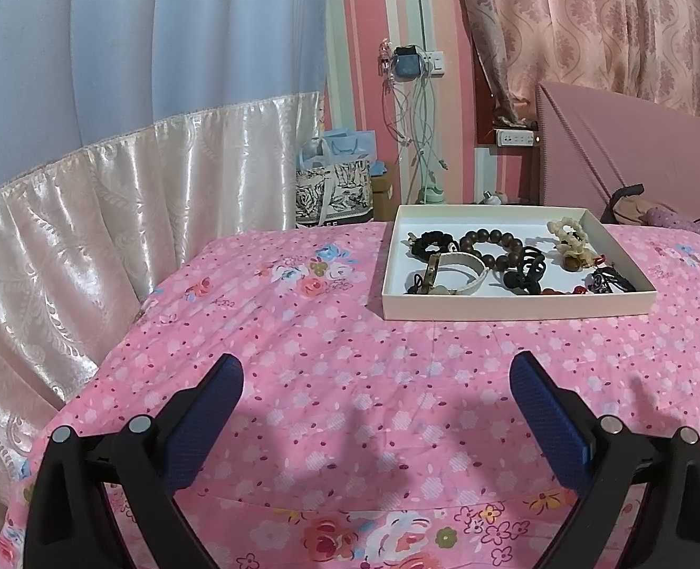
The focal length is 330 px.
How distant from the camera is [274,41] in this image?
52.3 cm

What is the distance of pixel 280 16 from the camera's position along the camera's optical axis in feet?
1.64

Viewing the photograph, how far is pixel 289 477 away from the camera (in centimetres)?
20.4

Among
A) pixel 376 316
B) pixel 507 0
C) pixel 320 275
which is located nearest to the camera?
pixel 376 316

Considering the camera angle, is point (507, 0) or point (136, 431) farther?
point (507, 0)

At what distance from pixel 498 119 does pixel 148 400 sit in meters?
1.26

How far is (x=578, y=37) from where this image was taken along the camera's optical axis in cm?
70.5

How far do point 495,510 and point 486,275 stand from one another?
0.853 ft

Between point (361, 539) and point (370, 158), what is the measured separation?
3.620 feet

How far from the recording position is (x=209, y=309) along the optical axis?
37.5 centimetres

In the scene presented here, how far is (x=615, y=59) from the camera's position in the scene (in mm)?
703

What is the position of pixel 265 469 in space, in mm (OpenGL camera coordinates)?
(-65, -138, -209)

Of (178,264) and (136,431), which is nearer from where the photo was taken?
(136,431)

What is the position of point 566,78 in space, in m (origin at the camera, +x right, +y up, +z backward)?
(0.803, 0.771, -0.838)

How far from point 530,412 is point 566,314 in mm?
272

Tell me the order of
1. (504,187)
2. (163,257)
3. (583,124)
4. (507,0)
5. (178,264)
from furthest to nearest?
(504,187) → (583,124) → (507,0) → (178,264) → (163,257)

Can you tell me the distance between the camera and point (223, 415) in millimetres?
87

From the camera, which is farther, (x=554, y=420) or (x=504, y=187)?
(x=504, y=187)

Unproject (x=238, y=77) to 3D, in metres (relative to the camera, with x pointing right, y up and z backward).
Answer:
(-0.222, 0.390, -0.508)

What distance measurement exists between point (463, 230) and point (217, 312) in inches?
14.70

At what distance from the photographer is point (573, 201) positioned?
37.51 inches

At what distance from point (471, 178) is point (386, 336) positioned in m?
1.03

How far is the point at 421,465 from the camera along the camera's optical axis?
0.662ft
